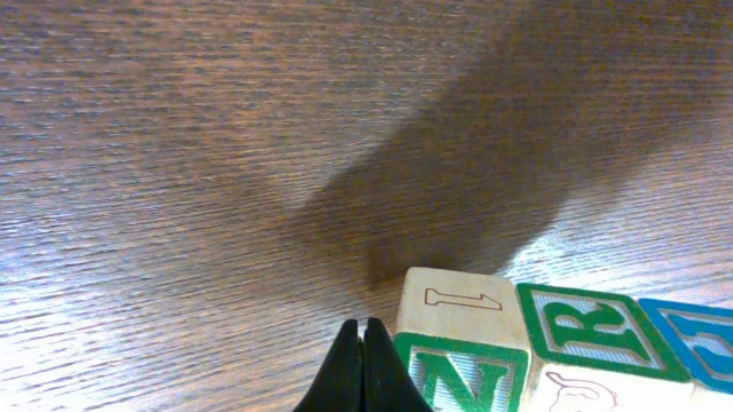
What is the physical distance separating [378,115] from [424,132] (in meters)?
0.014

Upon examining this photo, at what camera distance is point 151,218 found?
8.5cm

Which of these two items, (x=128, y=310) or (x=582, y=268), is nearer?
(x=128, y=310)

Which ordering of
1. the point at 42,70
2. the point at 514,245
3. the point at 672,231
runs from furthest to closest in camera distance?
the point at 672,231, the point at 514,245, the point at 42,70

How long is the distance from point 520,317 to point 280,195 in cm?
6.5

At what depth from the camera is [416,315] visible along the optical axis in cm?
8.8

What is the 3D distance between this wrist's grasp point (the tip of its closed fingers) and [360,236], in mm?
27

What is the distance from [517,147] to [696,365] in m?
0.065

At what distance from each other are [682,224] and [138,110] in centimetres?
18.7

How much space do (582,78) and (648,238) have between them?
0.075 m

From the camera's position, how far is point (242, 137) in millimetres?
85

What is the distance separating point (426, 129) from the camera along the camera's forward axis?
0.323ft

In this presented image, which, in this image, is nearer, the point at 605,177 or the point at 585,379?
the point at 585,379

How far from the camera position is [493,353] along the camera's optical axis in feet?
0.262

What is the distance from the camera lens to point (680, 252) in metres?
0.151

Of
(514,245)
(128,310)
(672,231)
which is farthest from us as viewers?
(672,231)

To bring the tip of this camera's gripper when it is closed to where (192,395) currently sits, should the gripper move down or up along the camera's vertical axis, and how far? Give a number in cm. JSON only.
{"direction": "down", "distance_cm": 1.9}

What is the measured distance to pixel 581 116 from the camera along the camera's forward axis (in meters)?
0.112

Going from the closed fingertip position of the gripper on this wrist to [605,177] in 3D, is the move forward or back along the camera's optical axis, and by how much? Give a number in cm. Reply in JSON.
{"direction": "forward", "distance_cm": 2.9}

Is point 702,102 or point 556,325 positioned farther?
point 702,102

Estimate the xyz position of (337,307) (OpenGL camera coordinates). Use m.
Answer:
(-0.009, -0.029, -0.109)

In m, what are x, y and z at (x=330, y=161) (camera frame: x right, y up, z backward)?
(-0.009, 0.011, -0.093)

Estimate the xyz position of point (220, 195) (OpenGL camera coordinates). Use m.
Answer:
(-0.035, 0.003, -0.088)

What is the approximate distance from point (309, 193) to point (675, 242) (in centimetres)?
14.9

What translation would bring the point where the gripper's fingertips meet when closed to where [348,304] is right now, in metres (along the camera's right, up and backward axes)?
(-0.005, 0.005, -0.014)

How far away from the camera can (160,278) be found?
90 mm

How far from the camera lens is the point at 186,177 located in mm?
84
